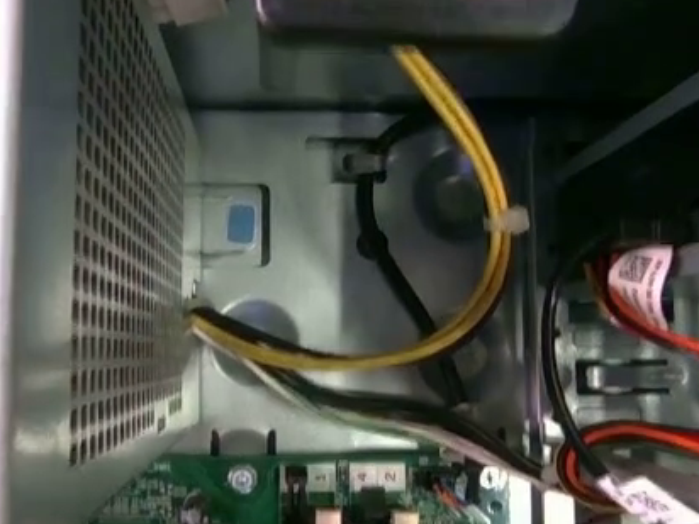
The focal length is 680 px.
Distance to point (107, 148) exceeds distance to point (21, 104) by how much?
3.3 cm

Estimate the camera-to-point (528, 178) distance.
22.0 cm

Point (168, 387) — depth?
14.4 cm

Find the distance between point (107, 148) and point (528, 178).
15.6 cm

